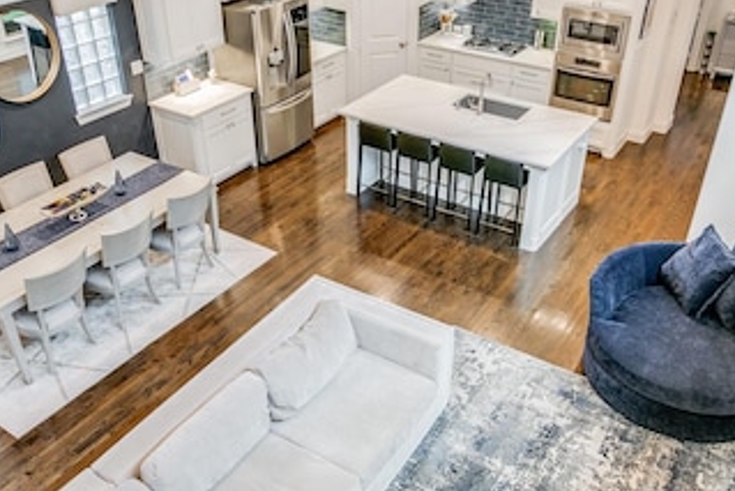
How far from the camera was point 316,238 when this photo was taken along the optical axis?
21.8 ft

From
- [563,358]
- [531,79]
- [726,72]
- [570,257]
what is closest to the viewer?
[563,358]

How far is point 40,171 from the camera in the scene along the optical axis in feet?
19.6

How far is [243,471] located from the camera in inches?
147

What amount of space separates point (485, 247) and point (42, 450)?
3.96 m

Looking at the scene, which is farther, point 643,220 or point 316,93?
point 316,93

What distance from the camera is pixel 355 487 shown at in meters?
3.68

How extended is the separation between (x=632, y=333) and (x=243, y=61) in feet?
15.5

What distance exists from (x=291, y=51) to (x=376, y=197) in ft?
5.97

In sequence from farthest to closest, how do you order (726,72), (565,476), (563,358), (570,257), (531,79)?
(726,72) → (531,79) → (570,257) → (563,358) → (565,476)

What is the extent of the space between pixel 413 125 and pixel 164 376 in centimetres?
318

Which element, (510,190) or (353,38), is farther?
(353,38)

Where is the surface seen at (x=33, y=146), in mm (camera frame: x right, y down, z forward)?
(-2947, -874, 6252)

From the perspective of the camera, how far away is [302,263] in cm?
630

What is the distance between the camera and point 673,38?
804 centimetres

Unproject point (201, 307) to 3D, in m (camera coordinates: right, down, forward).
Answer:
(-1.35, 0.51, 5.77)

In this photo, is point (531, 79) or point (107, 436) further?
point (531, 79)

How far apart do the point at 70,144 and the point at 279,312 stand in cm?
331

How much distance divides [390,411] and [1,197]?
3.73 m

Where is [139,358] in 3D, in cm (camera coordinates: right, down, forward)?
(-169, 84, 526)

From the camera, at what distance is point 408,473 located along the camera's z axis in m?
4.28

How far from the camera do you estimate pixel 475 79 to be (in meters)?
8.65

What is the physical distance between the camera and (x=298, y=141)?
8.20 meters
